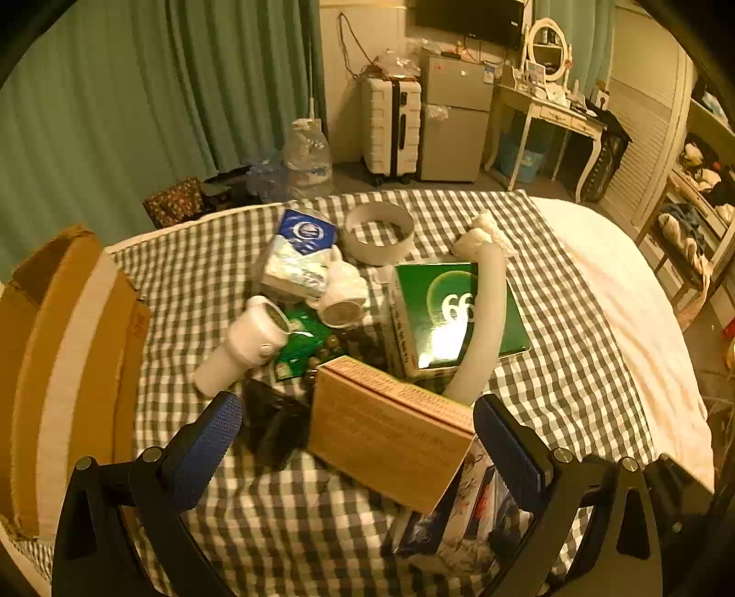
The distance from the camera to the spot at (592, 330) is 9.8 in.
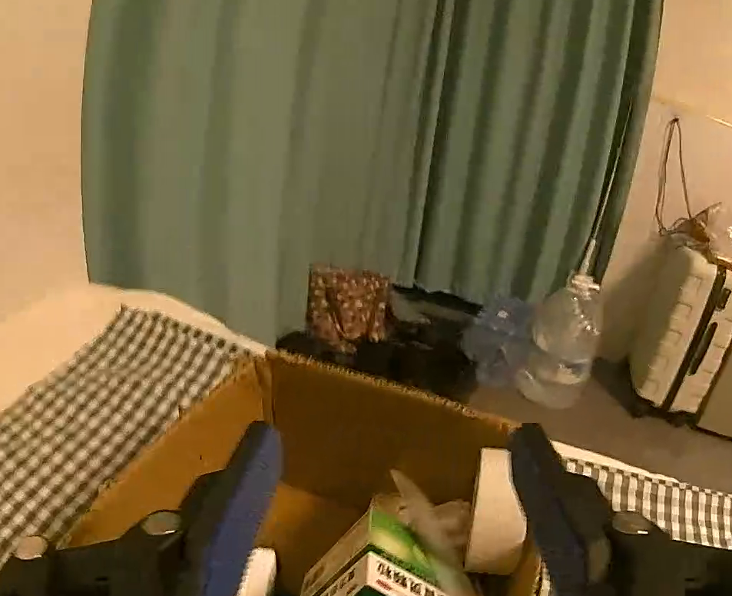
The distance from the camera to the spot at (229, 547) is 3.2 in.
